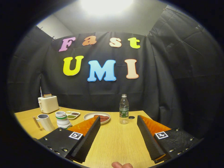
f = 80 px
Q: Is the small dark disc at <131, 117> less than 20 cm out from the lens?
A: No
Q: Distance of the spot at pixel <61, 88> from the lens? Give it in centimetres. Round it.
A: 87 cm
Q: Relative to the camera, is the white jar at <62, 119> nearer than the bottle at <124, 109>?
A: Yes
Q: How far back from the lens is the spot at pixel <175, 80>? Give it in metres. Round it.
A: 0.55 m
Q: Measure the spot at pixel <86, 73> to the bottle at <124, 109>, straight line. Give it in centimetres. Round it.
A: 67 cm
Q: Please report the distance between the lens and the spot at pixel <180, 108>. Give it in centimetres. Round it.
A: 47 cm
